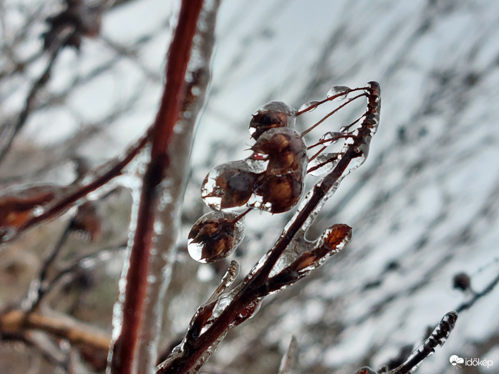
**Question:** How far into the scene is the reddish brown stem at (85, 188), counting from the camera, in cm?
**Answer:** 9.1 cm from the camera.

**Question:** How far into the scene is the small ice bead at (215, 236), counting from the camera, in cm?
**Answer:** 7.7 cm from the camera.

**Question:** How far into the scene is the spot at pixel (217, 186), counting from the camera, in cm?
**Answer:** 7.2 cm from the camera.

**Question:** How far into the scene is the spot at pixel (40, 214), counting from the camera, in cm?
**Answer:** 9.4 cm from the camera.

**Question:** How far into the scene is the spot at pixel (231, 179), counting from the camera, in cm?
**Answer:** 7.2 cm from the camera.

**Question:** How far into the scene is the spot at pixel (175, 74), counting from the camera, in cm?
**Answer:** 7.5 cm from the camera.

